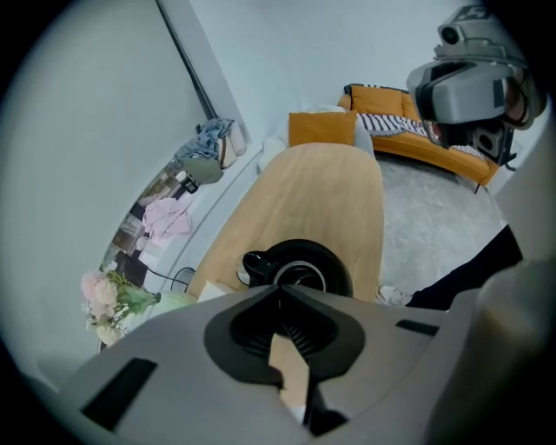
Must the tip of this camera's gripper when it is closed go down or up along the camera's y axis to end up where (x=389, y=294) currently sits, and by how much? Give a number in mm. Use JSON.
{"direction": "down", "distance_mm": 315}

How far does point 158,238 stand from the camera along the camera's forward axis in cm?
60.4

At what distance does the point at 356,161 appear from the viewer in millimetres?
472

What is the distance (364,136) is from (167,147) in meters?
1.308

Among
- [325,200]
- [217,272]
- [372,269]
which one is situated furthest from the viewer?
[325,200]

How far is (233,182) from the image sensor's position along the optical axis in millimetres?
903

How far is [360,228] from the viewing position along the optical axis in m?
0.321

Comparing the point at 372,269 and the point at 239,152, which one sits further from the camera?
the point at 239,152

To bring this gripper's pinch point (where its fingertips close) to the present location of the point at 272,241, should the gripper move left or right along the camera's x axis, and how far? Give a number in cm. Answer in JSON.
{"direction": "left", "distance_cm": 2.7}

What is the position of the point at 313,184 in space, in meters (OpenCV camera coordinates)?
(0.122, -0.136, 0.453)

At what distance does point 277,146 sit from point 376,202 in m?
0.994

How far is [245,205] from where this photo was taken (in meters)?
0.480

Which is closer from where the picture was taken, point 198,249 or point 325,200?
point 325,200

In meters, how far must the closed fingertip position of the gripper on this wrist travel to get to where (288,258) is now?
0.034

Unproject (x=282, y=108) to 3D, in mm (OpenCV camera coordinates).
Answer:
(39, -1228, 1146)

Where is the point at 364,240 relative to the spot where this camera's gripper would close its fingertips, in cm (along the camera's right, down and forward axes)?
(21.1, -0.7, 19.1)

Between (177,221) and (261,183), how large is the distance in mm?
540

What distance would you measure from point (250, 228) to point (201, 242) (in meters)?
0.557

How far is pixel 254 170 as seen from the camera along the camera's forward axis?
1.075m

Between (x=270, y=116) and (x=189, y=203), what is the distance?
41.20 inches

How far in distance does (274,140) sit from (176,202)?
943 mm

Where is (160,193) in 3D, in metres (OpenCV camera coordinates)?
(-0.868, -0.212, 0.753)

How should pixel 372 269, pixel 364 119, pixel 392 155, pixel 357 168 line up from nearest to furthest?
1. pixel 372 269
2. pixel 357 168
3. pixel 364 119
4. pixel 392 155

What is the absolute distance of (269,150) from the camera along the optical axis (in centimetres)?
106.3

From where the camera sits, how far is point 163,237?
23.78 inches

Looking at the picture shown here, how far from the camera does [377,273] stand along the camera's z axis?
0.250m

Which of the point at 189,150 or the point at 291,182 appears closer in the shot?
the point at 291,182
